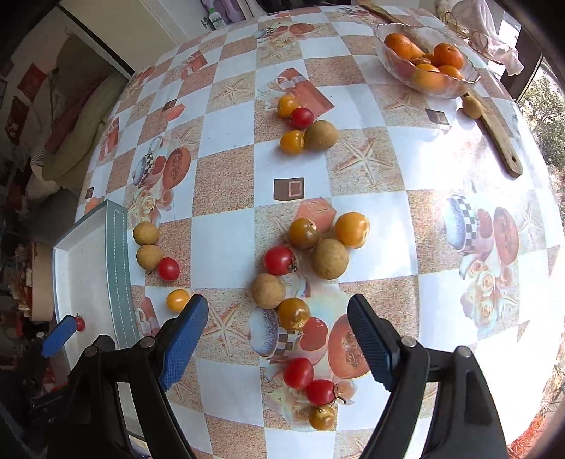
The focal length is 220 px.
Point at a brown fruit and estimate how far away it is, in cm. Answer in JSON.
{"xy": [267, 289], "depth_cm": 14.3}
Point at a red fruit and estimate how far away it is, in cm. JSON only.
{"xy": [301, 118], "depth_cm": 16.9}
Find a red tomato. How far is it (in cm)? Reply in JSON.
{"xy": [299, 373], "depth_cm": 13.0}
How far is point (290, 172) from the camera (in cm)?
17.7
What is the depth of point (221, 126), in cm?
20.8
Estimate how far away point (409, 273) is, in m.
0.138
